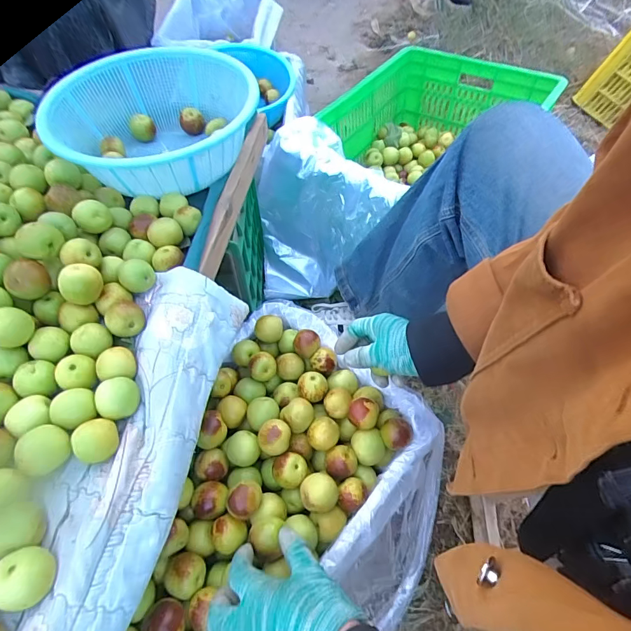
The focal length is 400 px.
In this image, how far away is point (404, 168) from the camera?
967mm

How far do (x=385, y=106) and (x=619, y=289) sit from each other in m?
0.975

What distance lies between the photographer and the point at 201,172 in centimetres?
49.7

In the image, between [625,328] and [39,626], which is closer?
[625,328]

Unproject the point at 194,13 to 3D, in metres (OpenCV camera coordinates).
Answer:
(-0.372, -0.926, 1.224)

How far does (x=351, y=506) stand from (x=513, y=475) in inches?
8.40

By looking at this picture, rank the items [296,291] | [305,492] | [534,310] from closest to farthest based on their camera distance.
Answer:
[534,310], [305,492], [296,291]

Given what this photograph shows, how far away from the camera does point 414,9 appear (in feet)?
5.435

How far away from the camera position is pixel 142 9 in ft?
3.460

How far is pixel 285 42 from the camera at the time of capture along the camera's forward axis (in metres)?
1.580

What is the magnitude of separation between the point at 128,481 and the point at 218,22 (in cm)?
150.1

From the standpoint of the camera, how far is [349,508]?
1.441ft

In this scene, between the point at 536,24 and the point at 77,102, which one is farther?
the point at 536,24

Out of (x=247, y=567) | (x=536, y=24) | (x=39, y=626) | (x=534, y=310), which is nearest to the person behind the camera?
(x=534, y=310)

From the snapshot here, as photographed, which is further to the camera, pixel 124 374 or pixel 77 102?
pixel 77 102

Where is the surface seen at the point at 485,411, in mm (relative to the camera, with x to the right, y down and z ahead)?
(131, 74, 308)

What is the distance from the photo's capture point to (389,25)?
67.06 inches

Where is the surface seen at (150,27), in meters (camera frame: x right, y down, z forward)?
(-0.455, -0.794, 1.100)

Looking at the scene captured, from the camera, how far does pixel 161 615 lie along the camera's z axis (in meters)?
0.374

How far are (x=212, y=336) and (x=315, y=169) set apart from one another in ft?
1.301

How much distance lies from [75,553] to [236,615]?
136 mm

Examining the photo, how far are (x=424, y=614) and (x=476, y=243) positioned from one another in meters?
0.508

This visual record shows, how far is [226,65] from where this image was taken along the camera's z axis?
1.847ft
